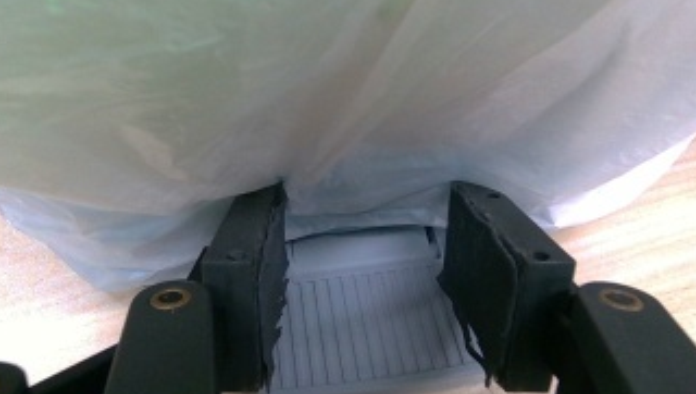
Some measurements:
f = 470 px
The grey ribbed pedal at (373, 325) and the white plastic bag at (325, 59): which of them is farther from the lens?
That's the grey ribbed pedal.
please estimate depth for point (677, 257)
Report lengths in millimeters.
It's about 135 mm away.
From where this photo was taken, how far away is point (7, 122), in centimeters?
About 6.8 cm.
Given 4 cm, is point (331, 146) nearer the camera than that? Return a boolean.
False
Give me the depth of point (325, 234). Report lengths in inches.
4.6 in from the camera.
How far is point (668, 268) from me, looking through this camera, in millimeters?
Depth: 133 mm.
